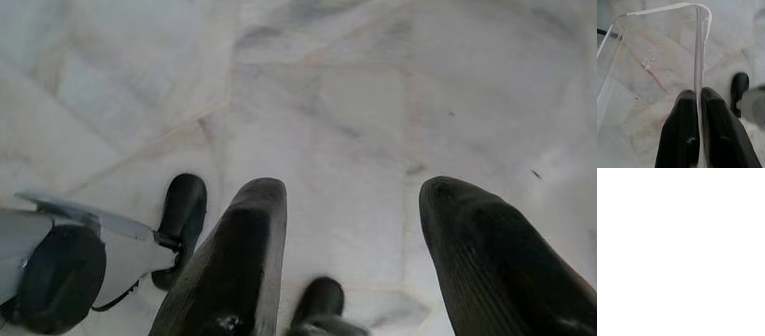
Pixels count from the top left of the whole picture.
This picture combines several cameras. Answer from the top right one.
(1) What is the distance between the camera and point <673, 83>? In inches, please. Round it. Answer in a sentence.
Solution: Measured from the camera, point <673, 83> is 25 in away.
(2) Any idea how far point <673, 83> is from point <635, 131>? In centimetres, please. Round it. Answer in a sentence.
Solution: The vector from point <673, 83> to point <635, 131> has a length of 29 cm.
